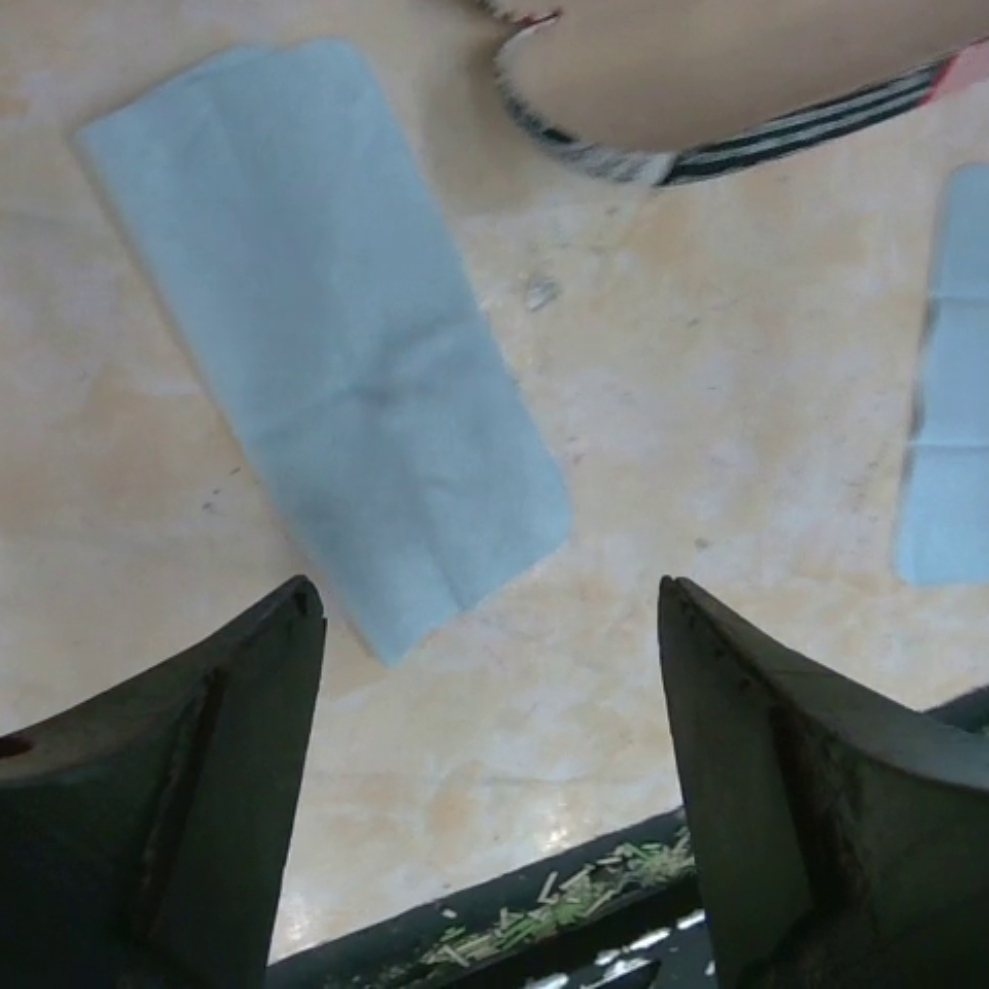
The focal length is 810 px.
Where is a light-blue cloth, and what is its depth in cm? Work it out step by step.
Position in the image: (262, 184)
Opposite edges: (203, 65), (482, 595)
Apparent size = sqrt((482 - 203)**2 + (595 - 65)**2) = 599 px
Real size ~ 14.0 cm
Depth = focal length * real size / apparent size = 810 * 14.0 / 599 = 18.9 cm
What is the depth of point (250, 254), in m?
0.18
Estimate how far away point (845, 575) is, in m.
0.26
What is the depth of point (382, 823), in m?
0.22
